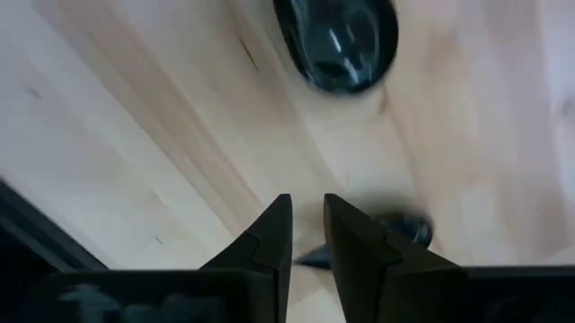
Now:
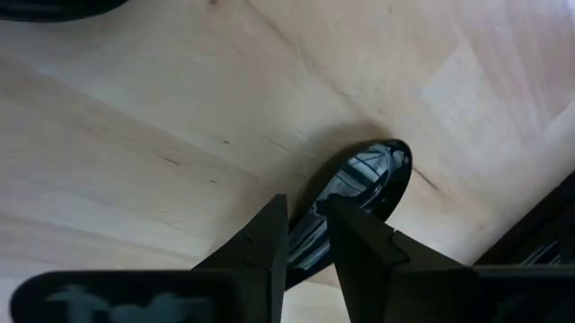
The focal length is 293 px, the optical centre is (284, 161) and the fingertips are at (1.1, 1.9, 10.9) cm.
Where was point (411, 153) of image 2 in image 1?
[432, 230]
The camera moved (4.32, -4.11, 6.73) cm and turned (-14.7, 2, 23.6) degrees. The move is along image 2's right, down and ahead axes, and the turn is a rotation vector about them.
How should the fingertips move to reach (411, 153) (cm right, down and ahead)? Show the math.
Match in image 1: (432, 230)
Lens distortion: small
Corrected for the turn = (432, 230) rotated by (14.7, -2, -23.6) degrees = (419, 94)
Disparity in y = 94 − 153 = -59 px
Pixels from centre = 94 − 161 = -67 px
Depth = (focal length × move down − pixels from centre × move ahead) ÷ disparity = (293 × (-4.11) − (-67) × 6.73) ÷ (-59) = (-1204.23 − (-450.91)) ÷ (-59) = -753.32 ÷ (-59) = 12.8 cm
Right of the camera = (x − centre x) × depth ÷ focal length = (411 − 284) × 12.8 ÷ 293 = 5.5 cm
Down from the camera = (y − centre y) × depth ÷ focal length = (153 − 161) × 12.8 ÷ 293 = -0.3 cm
Offset = (right, down, depth) − fingertips = (5.5, -0.3, 12.8) − (1.1, 1.9, 10.9) = (4.4, -2.2, 1.9) cm
Would the fingertips close on that exact spot? no
